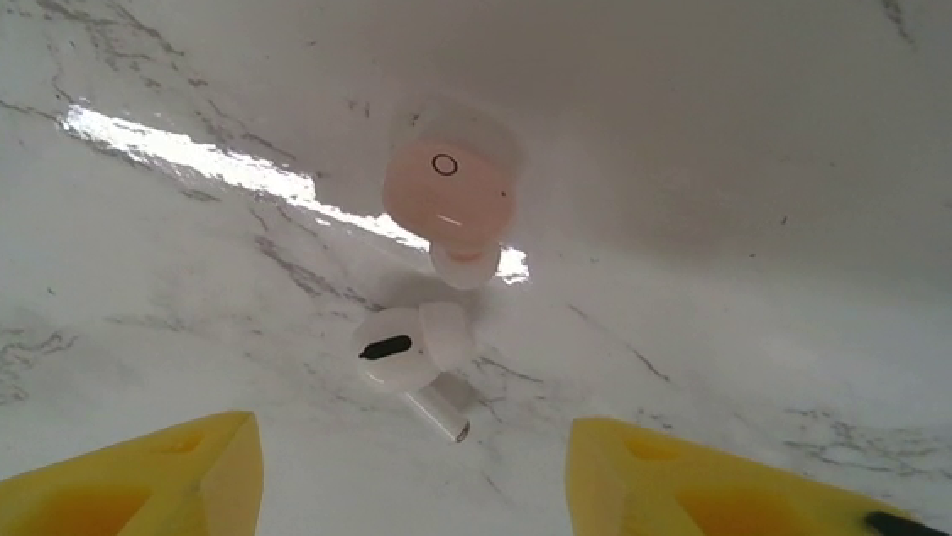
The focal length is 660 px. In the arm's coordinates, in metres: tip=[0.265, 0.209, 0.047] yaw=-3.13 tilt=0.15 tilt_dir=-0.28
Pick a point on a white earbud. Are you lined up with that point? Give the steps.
White earbud: pixel (411, 352)
Going straight down, the gripper lands at: (441, 322)
Error right in the picture ≈ -0.005 m
Error up in the picture ≈ -0.004 m
Picture right, in the arm's axes = (cos(yaw), sin(yaw)) = (cos(-3.13), sin(-3.13)) = (-1.000, -0.012)
Picture up, in the arm's axes = (-sin(yaw), cos(yaw)) = (0.012, -1.000)
Move = error right × picture right + error up × picture up = -0.005 × (-1.000, -0.012) + (-0.004) × (0.012, -1.000) = (0.005, 0.004) m
New position = tip + move = (0.265, 0.209) + (0.005, 0.004) = (0.270, 0.213) m
Distance to move = √(0.005² + 0.004²) = 0.006 m
Lined up (within 0.02 m)? 0.006 < 0.02, so yes
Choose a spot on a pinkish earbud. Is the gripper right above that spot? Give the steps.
Pinkish earbud: pixel (450, 185)
Going straight down, the gripper lands at: (441, 322)
Error right in the picture ≈ 0.002 m
Error up in the picture ≈ 0.029 m
Picture right, in the arm's axes = (cos(yaw), sin(yaw)) = (cos(-3.13), sin(-3.13)) = (-1.000, -0.012)
Picture up, in the arm's axes = (-sin(yaw), cos(yaw)) = (0.012, -1.000)
Move = error right × picture right + error up × picture up = 0.002 × (-1.000, -0.012) + 0.029 × (0.012, -1.000) = (-0.002, -0.029) m
New position = tip + move = (0.265, 0.209) + (-0.002, -0.029) = (0.263, 0.180) m
Distance to move = √((-0.002)² + (-0.029)²) = 0.029 m
Lined up (within 0.02 m)? 0.029 ≥ 0.02, so no
